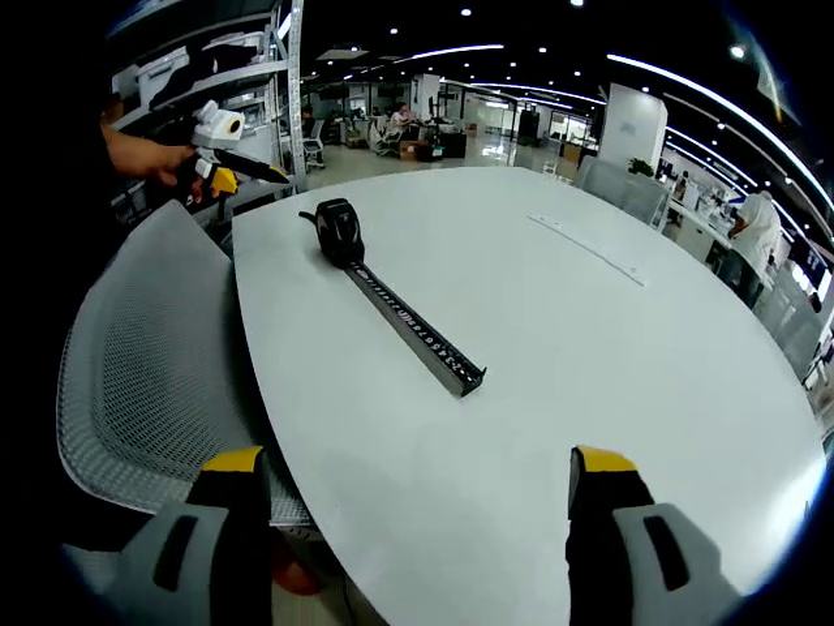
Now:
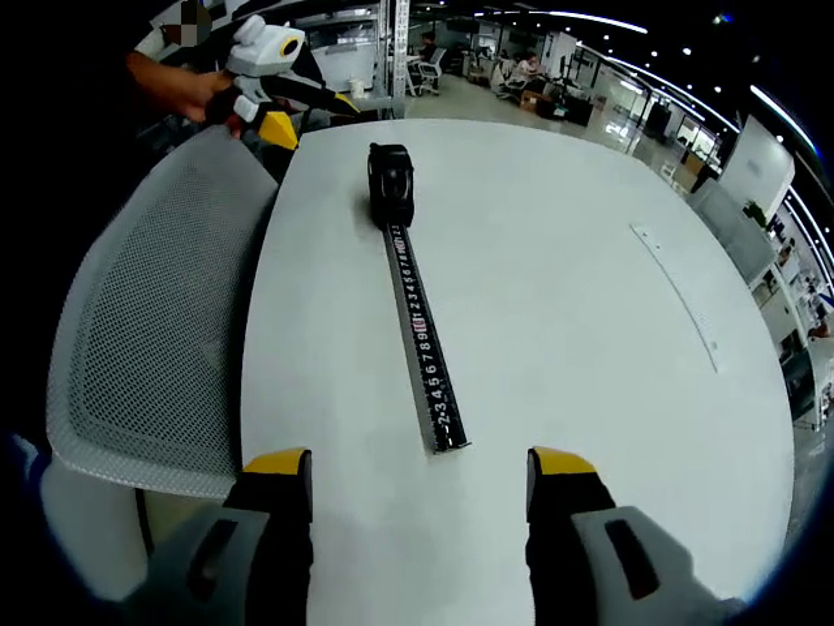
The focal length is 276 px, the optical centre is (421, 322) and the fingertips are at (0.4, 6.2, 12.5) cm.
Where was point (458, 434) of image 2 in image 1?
[472, 370]
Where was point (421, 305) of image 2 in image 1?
[400, 305]
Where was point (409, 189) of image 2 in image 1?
[358, 230]
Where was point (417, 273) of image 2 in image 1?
[386, 287]
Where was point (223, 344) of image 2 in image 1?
[227, 383]
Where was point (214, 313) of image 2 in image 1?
[211, 357]
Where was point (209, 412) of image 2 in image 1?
[233, 436]
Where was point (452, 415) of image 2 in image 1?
[461, 361]
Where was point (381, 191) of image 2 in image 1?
[336, 235]
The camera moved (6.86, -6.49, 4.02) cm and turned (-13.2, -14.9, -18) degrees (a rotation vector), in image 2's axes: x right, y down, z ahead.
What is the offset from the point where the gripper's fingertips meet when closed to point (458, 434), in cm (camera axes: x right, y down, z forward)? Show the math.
Match in image 1: (472, 370)
Lens distortion: small
Corrected for the turn = (472, 370) rotated by (13.2, 14.9, 18) degrees = (540, 334)
Parallax in y = 334 − 434 = -100 px
Pixels from centre = 334 − 322 = 12 px
Depth = (focal length × move down − pixels from centre × move ahead) / parallax = (276 × (-6.49) − 12 × 4.02) / (-100) = (-1791.24 − 48.24) / (-100) = -1839.48 / (-100) = 18.4 cm
Right of the camera ≈ 2.6 cm
Down from the camera ≈ 8.0 cm
Offset = (right, down, depth) − fingertips = (2.6, 8.0, 18.4) − (0.4, 6.2, 12.5) = (2.2, 1.8, 5.9) cm
If I closed now, would that point be between the fingertips? no
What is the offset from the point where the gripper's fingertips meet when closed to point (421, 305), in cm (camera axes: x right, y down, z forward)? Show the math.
Match in image 1: (400, 305)
Lens distortion: small
Corrected for the turn = (400, 305) rotated by (13.2, 14.9, 18) degrees = (489, 244)
Parallax in x = 489 − 421 = 68 px
Pixels from centre = 489 − 421 = 68 px
Depth = (focal length × move right − pixels from centre × move ahead) / parallax = (276 × 6.86 − 68 × 4.02) / 68 = (1893.36 − 273.36) / 68 = 1620 / 68 = 23.8 cm
Right of the camera = (x − centre x) × depth / focal length = (421 − 421) × 23.8 / 276 = 0.0 cm
Down from the camera = (y − centre y) × depth / focal length = (305 − 322) × 23.8 / 276 = -1.5 cm
Offset = (right, down, depth) − fingertips = (0.0, -1.5, 23.8) − (0.4, 6.2, 12.5) = (-0.4, -7.7, 11.3) cm
If I closed now, would that point be between the fingertips? no
